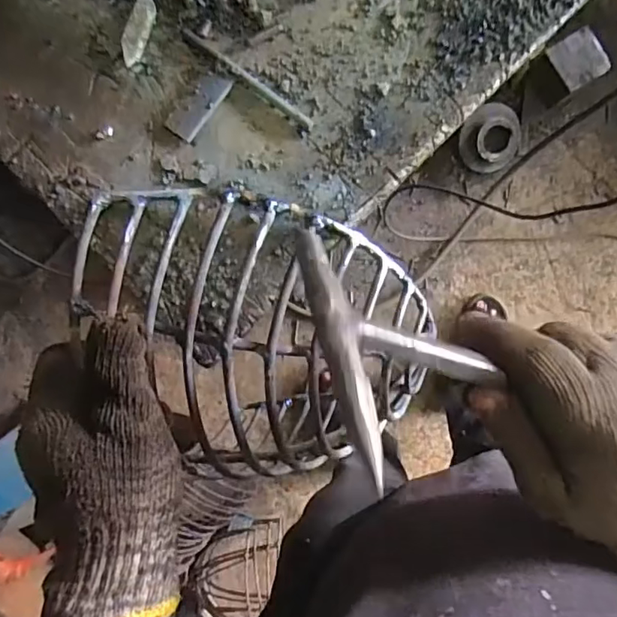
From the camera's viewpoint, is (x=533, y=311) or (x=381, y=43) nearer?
(x=381, y=43)

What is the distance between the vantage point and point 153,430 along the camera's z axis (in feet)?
0.861

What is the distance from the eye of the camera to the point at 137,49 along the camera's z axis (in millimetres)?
288

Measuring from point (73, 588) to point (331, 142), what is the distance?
0.253 meters

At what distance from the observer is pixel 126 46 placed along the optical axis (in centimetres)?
28.7

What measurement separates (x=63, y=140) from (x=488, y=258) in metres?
1.016

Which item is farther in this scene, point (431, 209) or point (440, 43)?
point (431, 209)

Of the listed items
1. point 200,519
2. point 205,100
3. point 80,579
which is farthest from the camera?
point 200,519

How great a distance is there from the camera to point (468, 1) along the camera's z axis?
0.287 m

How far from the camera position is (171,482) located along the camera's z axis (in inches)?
10.57

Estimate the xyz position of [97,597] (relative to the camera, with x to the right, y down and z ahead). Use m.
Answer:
(-0.096, 0.133, 0.246)

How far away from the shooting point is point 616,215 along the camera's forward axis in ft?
3.781

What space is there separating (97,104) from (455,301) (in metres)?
0.987

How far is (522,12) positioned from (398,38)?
6.6cm

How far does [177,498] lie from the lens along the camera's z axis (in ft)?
0.889

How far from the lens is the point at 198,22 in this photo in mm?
289

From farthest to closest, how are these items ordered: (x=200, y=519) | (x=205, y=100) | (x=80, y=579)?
(x=200, y=519) > (x=205, y=100) > (x=80, y=579)

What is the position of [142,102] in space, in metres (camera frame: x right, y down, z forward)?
(-0.090, -0.112, 0.291)

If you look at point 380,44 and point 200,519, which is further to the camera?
point 200,519

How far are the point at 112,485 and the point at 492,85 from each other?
27.8cm

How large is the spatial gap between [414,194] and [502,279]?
0.266 m

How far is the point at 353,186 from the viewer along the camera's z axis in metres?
0.285

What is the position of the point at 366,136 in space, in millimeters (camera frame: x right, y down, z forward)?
(31, -92, 287)
